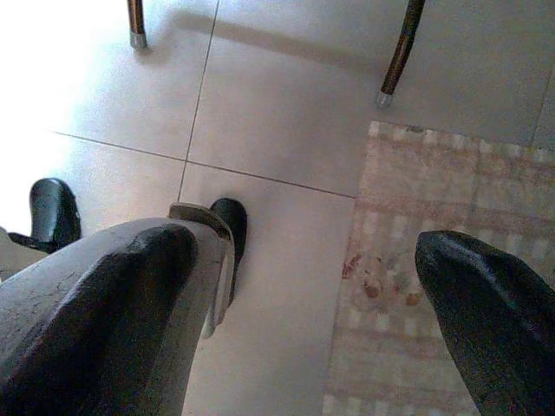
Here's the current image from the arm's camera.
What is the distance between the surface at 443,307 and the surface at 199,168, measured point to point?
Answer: The distance is about 21.5 inches.
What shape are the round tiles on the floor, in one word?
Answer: Rectangular
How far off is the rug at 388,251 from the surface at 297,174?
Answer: ~8.4 inches
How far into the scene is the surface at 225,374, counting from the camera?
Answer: Close to 24.5 inches.
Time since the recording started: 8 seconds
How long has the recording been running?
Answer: 8 seconds
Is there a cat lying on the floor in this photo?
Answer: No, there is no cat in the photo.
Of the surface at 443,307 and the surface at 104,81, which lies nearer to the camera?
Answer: The nearer one is the surface at 443,307.
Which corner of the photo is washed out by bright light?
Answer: The upper left corner
